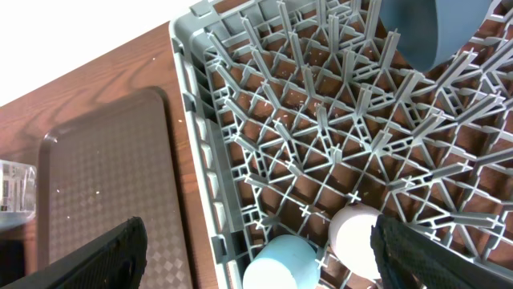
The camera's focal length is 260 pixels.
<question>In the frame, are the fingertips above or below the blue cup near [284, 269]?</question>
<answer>above</answer>
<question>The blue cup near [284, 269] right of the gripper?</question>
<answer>yes</answer>
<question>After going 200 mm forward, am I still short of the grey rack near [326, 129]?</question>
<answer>yes</answer>
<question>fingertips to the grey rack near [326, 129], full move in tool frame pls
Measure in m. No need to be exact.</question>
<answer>0.10 m right, 0.06 m down and 0.27 m forward</answer>
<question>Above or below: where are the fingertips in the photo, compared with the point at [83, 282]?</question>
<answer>above</answer>
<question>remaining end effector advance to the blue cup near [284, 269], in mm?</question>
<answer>114 mm</answer>
